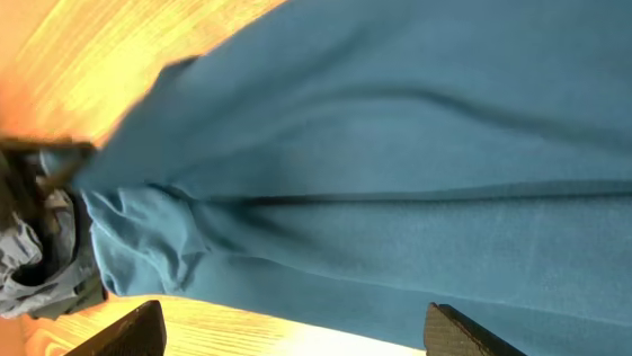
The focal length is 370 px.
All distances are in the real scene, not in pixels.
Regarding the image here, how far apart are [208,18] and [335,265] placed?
0.273 meters

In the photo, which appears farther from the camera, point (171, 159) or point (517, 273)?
point (171, 159)

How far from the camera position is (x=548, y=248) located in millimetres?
220

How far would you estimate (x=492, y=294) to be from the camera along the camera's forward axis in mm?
239

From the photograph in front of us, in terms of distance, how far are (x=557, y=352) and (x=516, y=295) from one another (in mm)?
38

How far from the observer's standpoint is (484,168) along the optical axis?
0.236 metres

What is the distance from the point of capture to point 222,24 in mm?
358

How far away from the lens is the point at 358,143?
0.285m

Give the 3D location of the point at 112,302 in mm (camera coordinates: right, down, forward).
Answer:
(-313, 191, 542)

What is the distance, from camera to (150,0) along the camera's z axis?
16.61 inches

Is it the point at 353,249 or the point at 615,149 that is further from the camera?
the point at 353,249

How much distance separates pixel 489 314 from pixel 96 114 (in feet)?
1.801

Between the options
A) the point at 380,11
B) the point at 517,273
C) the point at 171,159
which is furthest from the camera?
the point at 171,159

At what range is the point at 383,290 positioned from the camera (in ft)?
0.928

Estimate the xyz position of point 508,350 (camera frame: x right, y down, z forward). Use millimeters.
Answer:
(36, 32, 68)

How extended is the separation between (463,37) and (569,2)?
55mm

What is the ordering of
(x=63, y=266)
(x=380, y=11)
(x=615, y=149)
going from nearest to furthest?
1. (x=615, y=149)
2. (x=380, y=11)
3. (x=63, y=266)

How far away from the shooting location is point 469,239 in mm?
245

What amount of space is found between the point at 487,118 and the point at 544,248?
3.36 inches

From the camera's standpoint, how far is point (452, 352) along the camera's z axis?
81mm

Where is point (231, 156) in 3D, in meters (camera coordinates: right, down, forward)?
(-0.081, -0.021, 0.347)

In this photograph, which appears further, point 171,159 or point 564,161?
point 171,159

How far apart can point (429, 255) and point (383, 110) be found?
0.357 ft
